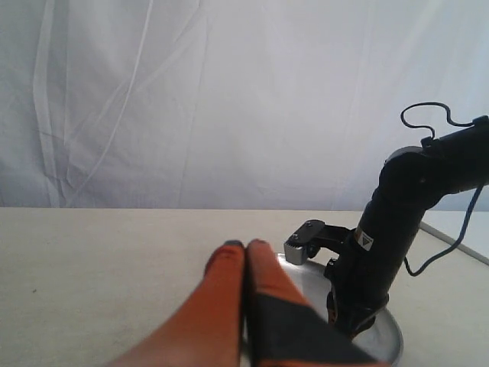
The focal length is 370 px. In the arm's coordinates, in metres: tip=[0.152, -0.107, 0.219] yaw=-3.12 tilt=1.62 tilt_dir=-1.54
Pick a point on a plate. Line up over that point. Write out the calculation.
Plate: pixel (393, 345)
Spot straight below the gripper: below the image
Error right in the image ≈ 0.246 m
Error up in the image ≈ 0.269 m
Image right, in the arm's axes = (cos(yaw), sin(yaw)) = (cos(-3.12), sin(-3.12)) = (-1.000, -0.022)
Image up, in the arm's axes = (-sin(yaw), cos(yaw)) = (0.022, -1.000)
Move = error right × image right + error up × image up = 0.246 × (-1.000, -0.022) + 0.269 × (0.022, -1.000) = (-0.240, -0.274) m
Goal = tip + move = (0.152, -0.107) + (-0.240, -0.274) = (-0.088, -0.381) m
Distance to move = √((-0.240)² + (-0.274)²) = 0.364 m
Lined up before the move (within 0.02 m)? 0.364 ≥ 0.02, so no
